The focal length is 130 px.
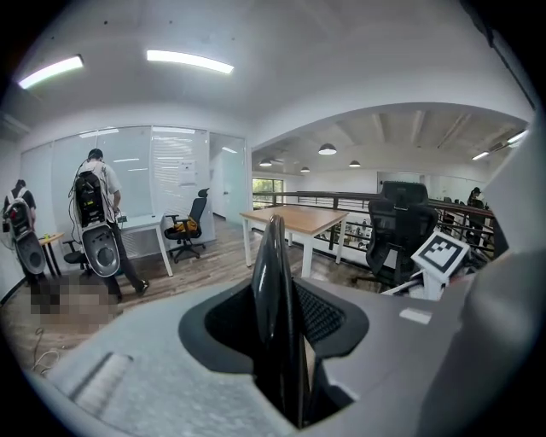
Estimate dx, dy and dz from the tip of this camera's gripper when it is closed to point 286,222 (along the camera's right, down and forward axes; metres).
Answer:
(0.115, 0.010, 1.026)

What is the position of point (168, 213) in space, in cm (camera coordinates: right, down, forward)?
(-197.0, -2.7, 205.3)

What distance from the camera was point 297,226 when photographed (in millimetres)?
1003

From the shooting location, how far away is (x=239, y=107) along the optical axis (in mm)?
2700

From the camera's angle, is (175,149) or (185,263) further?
(175,149)

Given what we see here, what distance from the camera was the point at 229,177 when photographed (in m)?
3.539

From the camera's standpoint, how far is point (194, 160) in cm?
228.1

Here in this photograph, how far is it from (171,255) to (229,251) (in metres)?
1.101

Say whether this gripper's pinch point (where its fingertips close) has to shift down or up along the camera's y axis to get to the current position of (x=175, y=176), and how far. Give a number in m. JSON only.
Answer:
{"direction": "up", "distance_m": 0.804}

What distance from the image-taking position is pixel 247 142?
9.928 feet

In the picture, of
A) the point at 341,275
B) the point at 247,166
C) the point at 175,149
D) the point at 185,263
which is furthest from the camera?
the point at 247,166

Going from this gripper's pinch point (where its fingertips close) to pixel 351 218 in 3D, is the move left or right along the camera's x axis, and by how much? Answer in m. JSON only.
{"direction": "right", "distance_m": 1.210}

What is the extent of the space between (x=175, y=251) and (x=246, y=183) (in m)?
2.222

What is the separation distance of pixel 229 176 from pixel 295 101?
254.1cm

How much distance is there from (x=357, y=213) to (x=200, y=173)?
297.2cm

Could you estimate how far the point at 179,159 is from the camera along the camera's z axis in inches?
81.73

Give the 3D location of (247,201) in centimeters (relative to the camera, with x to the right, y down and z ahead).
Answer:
(-64.2, -37.4, 331.1)

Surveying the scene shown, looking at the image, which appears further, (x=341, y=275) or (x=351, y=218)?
(x=351, y=218)

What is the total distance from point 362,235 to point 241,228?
296.0 centimetres

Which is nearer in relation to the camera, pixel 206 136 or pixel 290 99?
pixel 290 99

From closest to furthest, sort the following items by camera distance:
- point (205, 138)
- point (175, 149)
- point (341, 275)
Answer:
point (341, 275) → point (175, 149) → point (205, 138)

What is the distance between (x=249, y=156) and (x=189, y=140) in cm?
147.1

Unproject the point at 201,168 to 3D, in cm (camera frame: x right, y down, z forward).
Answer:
(-146.8, -97.3, 239.5)

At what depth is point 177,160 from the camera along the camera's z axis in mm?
2061

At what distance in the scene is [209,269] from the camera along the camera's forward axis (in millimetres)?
1655

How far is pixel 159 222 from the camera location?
1.290 metres

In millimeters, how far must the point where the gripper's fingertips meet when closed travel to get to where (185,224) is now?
2118
